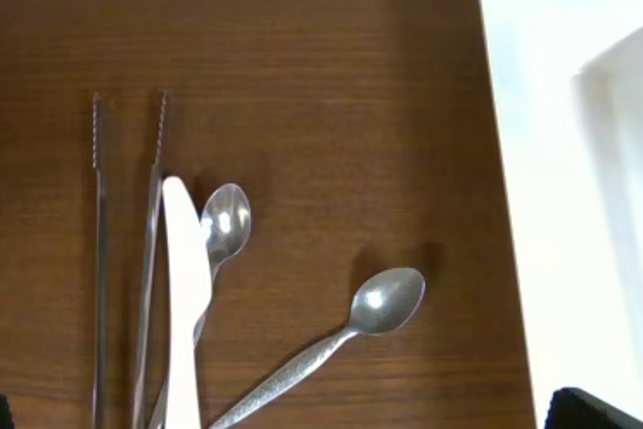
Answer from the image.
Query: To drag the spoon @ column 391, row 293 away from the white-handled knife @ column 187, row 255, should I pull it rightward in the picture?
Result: yes
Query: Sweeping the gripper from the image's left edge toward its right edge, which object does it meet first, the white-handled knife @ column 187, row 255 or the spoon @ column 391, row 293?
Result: the white-handled knife
